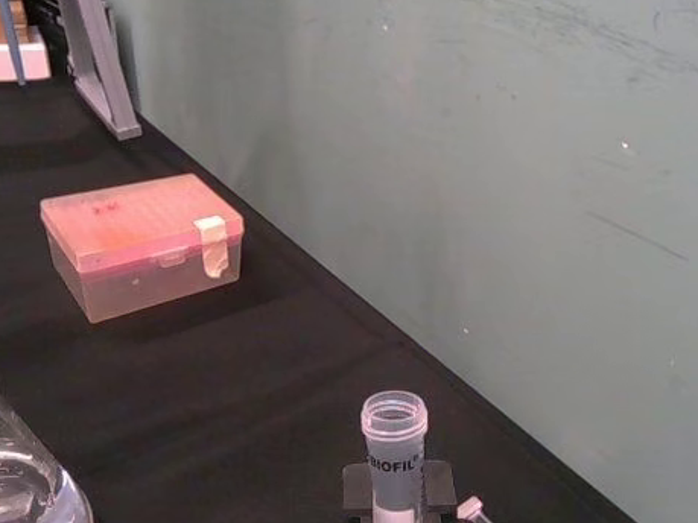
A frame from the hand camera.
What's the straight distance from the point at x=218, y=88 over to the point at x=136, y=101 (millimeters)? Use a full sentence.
The estimated distance from the point at x=136, y=101 to the point at x=218, y=88 is 498mm.
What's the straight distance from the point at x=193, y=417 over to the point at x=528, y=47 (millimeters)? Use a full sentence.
The estimated distance from the point at x=528, y=47 to the point at x=193, y=417 is 550mm.
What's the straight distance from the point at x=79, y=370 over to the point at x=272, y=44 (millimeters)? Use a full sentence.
The estimated distance from the point at x=272, y=44 to the point at x=79, y=370 is 816mm.
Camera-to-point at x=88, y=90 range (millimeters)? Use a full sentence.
Measured from the camera, the point at x=88, y=90 is 695mm away.
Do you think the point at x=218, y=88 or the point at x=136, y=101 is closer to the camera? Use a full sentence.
Measured from the camera, the closer of the point at x=218, y=88 and the point at x=136, y=101 is the point at x=218, y=88.
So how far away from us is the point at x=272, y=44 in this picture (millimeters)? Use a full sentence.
Seen from the camera, the point at x=272, y=44 lies at a depth of 1050mm.
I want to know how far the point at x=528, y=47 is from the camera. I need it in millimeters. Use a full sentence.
The range from the camera to the point at x=528, y=47 is 672mm.
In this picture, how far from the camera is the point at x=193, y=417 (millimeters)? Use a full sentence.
Relative to the camera, the point at x=193, y=417 sits at a depth of 344mm.
